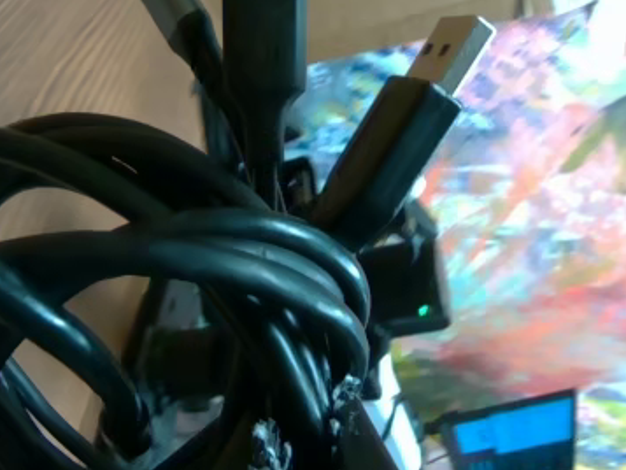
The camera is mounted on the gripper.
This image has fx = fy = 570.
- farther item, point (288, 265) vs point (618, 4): point (618, 4)
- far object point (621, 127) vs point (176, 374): point (621, 127)
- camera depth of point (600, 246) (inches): 46.4
